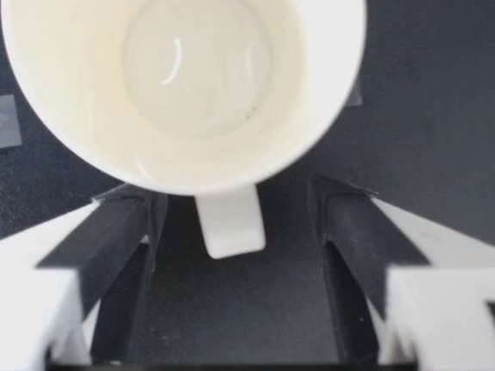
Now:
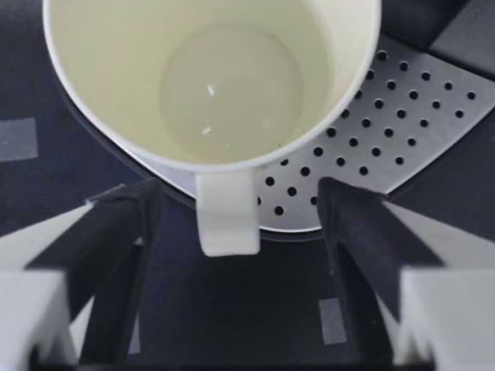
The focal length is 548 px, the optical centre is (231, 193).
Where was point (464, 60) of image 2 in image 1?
out of view
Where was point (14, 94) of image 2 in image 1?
out of view
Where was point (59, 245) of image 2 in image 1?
on the gripper
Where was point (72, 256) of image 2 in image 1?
on the gripper
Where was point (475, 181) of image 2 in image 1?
out of view
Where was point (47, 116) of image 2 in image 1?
out of view
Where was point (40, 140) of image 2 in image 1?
out of view
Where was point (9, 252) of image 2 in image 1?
on the gripper
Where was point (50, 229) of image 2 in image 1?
on the gripper
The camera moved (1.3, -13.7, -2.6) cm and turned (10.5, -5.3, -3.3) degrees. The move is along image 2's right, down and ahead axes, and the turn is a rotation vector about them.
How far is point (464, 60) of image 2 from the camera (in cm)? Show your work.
In image 1: out of view, so can't triangulate
Estimated depth ≈ 20.7 cm
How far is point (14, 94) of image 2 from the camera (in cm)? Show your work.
In image 1: out of view, so can't triangulate
Estimated depth ≈ 25.1 cm
